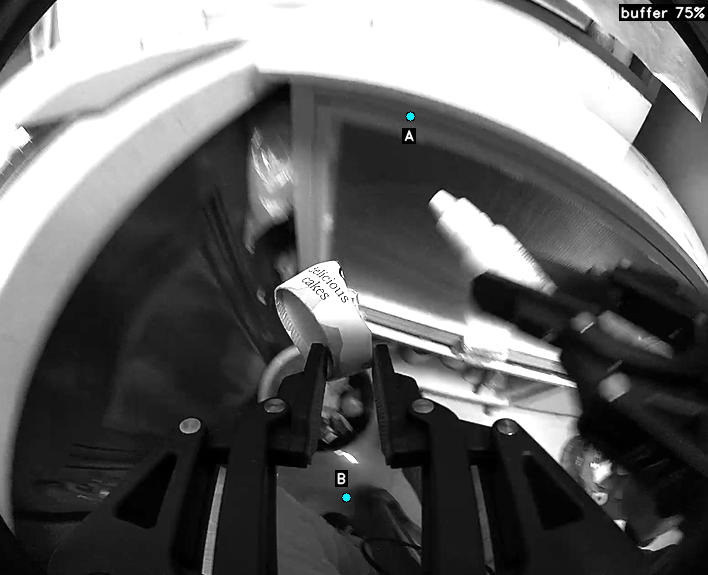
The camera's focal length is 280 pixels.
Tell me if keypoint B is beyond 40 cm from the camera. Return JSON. {"estimate": true}
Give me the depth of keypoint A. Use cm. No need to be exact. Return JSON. {"estimate_cm": 15}
